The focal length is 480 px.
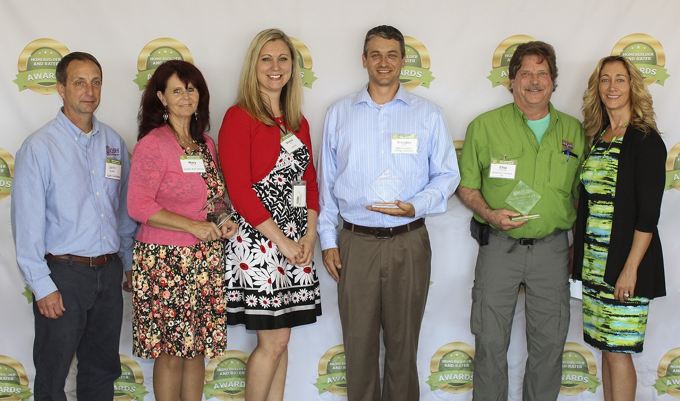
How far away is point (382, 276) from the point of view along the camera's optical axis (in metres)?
2.36

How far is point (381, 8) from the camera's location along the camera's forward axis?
272cm

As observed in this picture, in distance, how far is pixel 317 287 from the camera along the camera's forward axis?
7.80ft

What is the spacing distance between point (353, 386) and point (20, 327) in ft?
6.37

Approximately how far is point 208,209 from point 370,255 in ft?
2.62

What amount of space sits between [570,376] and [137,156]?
2.73m

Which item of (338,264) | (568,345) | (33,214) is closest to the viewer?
(33,214)

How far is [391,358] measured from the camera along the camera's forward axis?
2.44 meters

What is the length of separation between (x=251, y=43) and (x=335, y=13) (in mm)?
566

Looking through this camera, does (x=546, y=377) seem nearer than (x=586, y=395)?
Yes

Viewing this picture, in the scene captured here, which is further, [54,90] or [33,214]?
[54,90]

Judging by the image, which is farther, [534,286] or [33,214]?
[534,286]

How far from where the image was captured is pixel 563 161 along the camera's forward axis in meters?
2.40

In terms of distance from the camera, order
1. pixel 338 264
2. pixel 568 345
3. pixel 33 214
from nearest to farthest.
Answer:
pixel 33 214 → pixel 338 264 → pixel 568 345

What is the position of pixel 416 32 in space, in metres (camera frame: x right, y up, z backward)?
(0.44, 0.96, -2.75)

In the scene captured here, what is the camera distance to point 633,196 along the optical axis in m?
2.20

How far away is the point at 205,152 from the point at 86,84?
0.59 metres

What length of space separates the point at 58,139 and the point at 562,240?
2.45m

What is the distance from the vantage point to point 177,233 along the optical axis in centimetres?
212

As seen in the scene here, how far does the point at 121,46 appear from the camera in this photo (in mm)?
2680

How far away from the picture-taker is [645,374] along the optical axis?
288 cm

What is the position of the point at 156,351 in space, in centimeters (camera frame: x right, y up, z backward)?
(-80, -66, -210)

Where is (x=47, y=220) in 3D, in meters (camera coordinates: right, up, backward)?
(-1.28, -0.09, -2.12)
